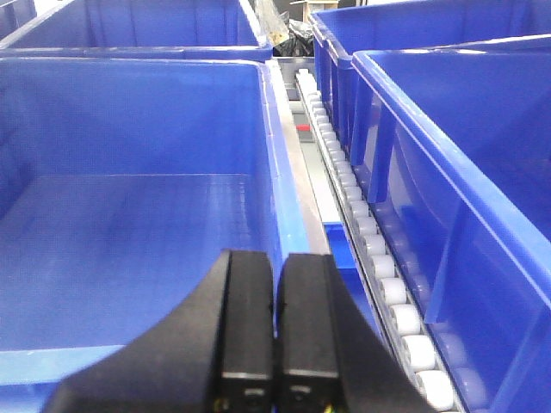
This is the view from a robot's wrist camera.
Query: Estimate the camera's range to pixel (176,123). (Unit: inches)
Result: 21.9
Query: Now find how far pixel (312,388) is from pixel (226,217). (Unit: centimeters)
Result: 45.1
